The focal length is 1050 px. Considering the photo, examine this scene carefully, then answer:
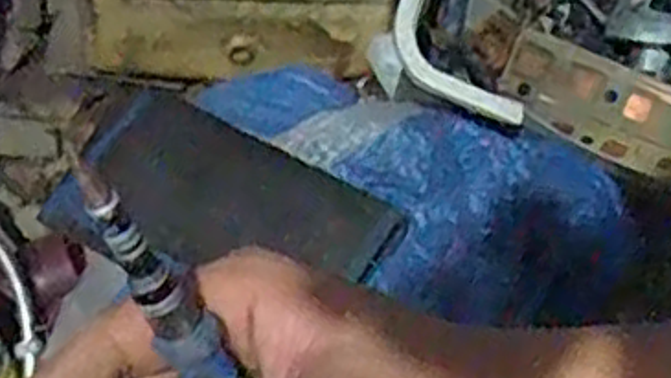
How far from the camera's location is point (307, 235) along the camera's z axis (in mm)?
771

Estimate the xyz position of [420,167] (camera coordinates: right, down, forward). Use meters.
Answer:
(0.063, -0.016, 0.783)

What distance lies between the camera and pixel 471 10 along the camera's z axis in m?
0.911

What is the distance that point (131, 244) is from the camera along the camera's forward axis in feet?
0.788

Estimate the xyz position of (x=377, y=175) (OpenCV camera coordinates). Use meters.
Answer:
(0.031, -0.010, 0.774)

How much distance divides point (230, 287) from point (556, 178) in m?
0.568

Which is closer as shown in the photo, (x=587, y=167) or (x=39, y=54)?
(x=587, y=167)

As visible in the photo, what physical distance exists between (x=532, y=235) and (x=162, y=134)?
11.42 inches

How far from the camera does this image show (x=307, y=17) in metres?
1.027

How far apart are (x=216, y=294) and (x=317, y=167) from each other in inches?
19.58

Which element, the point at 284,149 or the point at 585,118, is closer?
the point at 284,149

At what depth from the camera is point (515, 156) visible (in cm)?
80.0

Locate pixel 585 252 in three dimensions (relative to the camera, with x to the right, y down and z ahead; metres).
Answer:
(0.197, 0.050, 0.815)

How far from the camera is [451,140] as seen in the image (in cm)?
79.2

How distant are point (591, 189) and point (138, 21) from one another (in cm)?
45.8

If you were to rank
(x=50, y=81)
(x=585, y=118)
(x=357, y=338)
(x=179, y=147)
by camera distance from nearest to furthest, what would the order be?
(x=357, y=338) < (x=179, y=147) < (x=585, y=118) < (x=50, y=81)

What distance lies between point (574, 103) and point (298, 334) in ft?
2.123

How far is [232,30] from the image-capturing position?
3.390 ft

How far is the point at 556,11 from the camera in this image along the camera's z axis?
3.203 feet

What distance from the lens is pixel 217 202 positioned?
2.519 feet

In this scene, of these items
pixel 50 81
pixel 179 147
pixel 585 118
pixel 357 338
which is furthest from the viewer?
pixel 50 81

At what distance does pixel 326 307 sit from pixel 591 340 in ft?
0.257

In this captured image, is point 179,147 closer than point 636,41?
Yes
